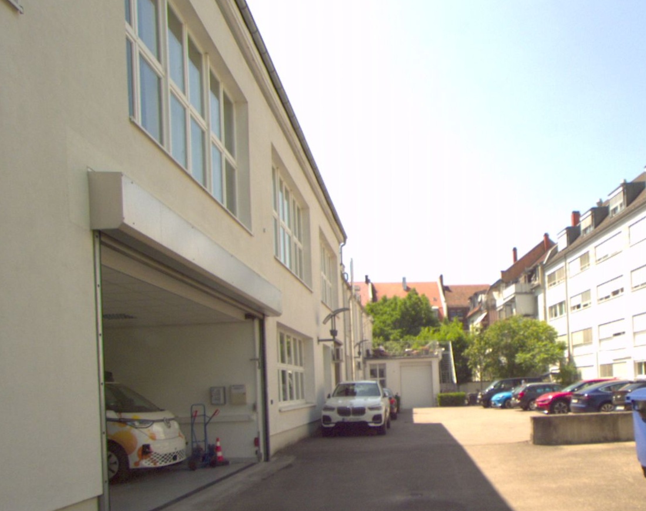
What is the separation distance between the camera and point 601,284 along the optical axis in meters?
38.9

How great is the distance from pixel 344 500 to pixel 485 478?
256 centimetres

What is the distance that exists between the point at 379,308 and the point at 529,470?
65.6 metres

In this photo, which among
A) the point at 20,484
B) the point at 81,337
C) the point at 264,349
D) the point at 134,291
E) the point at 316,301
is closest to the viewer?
the point at 20,484

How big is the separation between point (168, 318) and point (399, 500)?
17.6 feet

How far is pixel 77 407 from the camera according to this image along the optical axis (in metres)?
5.42

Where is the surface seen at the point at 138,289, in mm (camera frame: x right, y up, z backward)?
(-2360, -511, -7749)

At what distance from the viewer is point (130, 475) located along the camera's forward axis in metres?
9.07

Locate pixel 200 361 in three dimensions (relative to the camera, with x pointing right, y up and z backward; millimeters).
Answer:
(-2560, -2303, -11973)

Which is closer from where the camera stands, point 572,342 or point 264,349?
point 264,349

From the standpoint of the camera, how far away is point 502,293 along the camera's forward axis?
65230 mm

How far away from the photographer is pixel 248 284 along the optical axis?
10.1 meters

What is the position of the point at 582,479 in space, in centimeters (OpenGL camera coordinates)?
(417, -347, -751)

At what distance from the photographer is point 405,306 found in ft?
231

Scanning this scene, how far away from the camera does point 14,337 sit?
15.9 feet

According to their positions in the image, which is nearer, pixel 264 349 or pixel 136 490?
pixel 136 490

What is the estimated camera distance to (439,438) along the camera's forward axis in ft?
49.1

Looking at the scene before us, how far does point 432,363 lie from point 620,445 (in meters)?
30.0

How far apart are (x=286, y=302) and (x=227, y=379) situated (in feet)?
10.3

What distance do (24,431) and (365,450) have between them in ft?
29.9

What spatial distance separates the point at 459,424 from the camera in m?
20.1

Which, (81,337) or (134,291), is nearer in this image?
(81,337)

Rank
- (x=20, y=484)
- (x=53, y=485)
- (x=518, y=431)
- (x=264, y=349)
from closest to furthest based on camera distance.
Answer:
(x=20, y=484)
(x=53, y=485)
(x=264, y=349)
(x=518, y=431)
